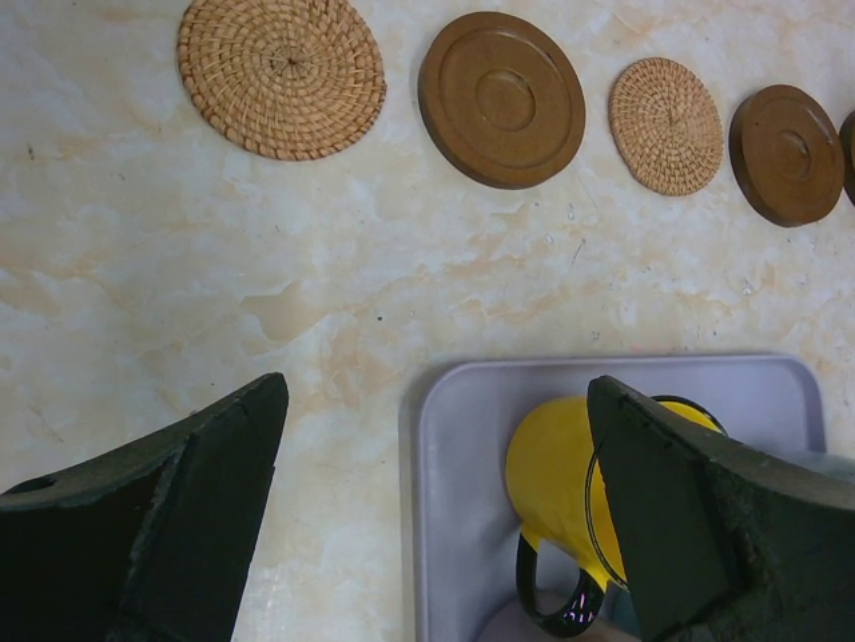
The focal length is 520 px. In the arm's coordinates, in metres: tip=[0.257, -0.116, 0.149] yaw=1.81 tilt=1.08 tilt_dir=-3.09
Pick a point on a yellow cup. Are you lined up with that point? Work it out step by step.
Yellow cup: pixel (555, 474)
Spot straight below the gripper: (357, 400)
Offset right in the picture ≈ 0.085 m
Offset up in the picture ≈ -0.035 m
Picture right, in the arm's axes = (cos(yaw), sin(yaw)) = (cos(1.81), sin(1.81)) = (-0.237, 0.972)
Picture up, in the arm's axes = (-sin(yaw), cos(yaw)) = (-0.972, -0.237)
Move = offset right × picture right + offset up × picture up = 0.085 × (-0.237, 0.972) + (-0.035) × (-0.972, -0.237) = (0.014, 0.091) m
Target = tip + move = (0.257, -0.116) + (0.014, 0.091) = (0.271, -0.025) m
Distance to move = √(0.014² + 0.091²) = 0.092 m
Lined up (within 0.02 m)? 0.092 ≥ 0.02, so no
